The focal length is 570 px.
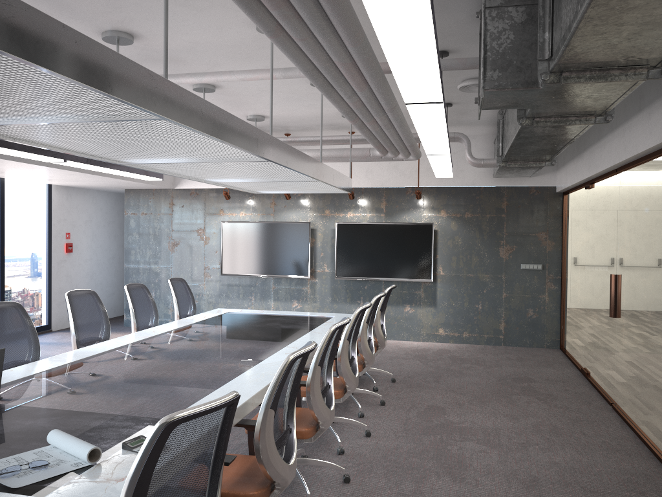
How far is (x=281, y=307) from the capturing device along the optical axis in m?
9.94

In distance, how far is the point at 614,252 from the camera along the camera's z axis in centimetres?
596

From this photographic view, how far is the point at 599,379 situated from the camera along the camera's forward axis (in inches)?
256

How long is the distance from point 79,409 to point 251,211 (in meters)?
7.06

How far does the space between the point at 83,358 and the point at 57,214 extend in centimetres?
649

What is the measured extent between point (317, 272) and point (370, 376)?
11.6 ft

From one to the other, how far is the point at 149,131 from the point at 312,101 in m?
3.92

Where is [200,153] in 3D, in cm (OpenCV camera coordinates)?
(-95, -70, 420)

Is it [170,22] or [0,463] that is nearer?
[0,463]

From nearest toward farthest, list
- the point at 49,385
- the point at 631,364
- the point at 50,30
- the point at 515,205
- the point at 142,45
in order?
1. the point at 50,30
2. the point at 49,385
3. the point at 142,45
4. the point at 631,364
5. the point at 515,205

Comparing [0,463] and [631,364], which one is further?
[631,364]

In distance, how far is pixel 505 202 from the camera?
909 cm

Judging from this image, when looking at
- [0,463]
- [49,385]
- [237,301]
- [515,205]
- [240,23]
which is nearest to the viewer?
[0,463]

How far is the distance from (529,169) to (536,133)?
293 cm

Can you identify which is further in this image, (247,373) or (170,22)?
(170,22)

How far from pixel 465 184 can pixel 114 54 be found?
747cm

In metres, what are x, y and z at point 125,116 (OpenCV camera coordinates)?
(-1.04, -0.67, 2.91)

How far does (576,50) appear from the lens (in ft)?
9.56

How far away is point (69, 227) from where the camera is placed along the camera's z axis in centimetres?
1039

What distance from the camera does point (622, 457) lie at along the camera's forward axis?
4.53 m

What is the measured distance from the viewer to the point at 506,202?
29.8 feet

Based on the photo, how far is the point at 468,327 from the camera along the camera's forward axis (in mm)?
9255

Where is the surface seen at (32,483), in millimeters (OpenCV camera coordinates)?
(-1155, 910, 2219)
